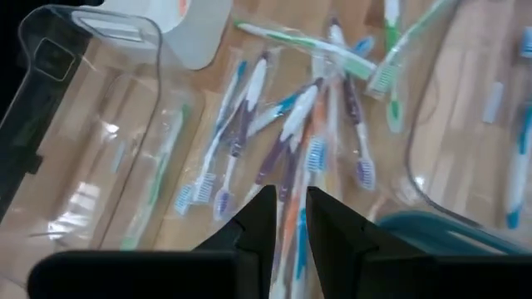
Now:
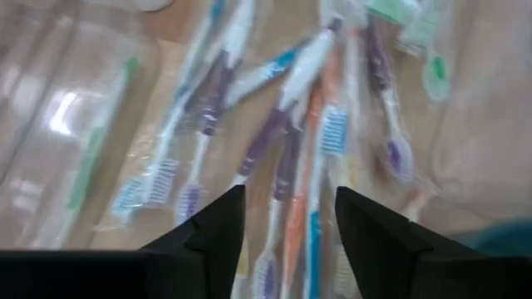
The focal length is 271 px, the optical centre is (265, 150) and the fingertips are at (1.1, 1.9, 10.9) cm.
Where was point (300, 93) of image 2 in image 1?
[295, 129]
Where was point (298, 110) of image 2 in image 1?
[294, 140]
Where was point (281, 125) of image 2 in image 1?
[282, 150]
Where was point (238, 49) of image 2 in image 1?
[255, 98]
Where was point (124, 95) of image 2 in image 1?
[181, 131]
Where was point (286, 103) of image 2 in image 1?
[285, 136]
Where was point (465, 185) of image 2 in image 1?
[412, 193]
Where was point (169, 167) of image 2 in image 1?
[209, 178]
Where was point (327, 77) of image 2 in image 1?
[316, 116]
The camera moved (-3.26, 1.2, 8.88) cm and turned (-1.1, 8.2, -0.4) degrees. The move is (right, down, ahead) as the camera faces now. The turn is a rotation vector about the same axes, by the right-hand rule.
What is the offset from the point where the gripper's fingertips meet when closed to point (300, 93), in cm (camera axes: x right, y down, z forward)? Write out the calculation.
In image 1: (295, 129)
Lens distortion: small
With the camera's turn undone = (295, 129) rotated by (1.1, -8.2, 0.4) degrees = (256, 124)
Shift in x = 256 - 300 = -44 px
Pixels from centre = 256 - 265 = -9 px
Depth = (focal length * move right - pixels from centre * move ahead) / shift = (271 * (-3.26) - (-9) * 8.88) / (-44) = (-883.46 - (-79.92)) / (-44) = -803.54 / (-44) = 18.3 cm
Right of the camera = (x - centre x) * depth / focal length = (300 - 265) * 18.3 / 271 = 2.4 cm
Down from the camera = (y - centre y) * depth / focal length = (93 - 150) * 18.3 / 271 = -3.8 cm
From the fingertips = (right, down, depth) - fingertips = (2.4, -3.8, 18.3) - (1.1, 1.9, 10.9) = (1.3, -5.7, 7.4) cm
Between the fingers? no
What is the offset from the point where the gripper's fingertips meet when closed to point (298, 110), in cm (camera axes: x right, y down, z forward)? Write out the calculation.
In image 1: (294, 140)
Lens distortion: small
With the camera's turn undone = (294, 140) rotated by (1.1, -8.2, 0.4) degrees = (255, 135)
Shift in x = 255 - 298 = -43 px
Pixels from centre = 255 - 265 = -10 px
Depth = (focal length * move right - pixels from centre * move ahead) / shift = (271 * (-3.26) - (-10) * 8.88) / (-43) = (-883.46 - (-88.8)) / (-43) = -794.66 / (-43) = 18.5 cm
Right of the camera = (x - centre x) * depth / focal length = (298 - 265) * 18.5 / 271 = 2.3 cm
Down from the camera = (y - centre y) * depth / focal length = (110 - 150) * 18.5 / 271 = -2.7 cm
From the fingertips = (right, down, depth) - fingertips = (2.3, -2.7, 18.5) - (1.1, 1.9, 10.9) = (1.2, -4.6, 7.6) cm
Between the fingers? no
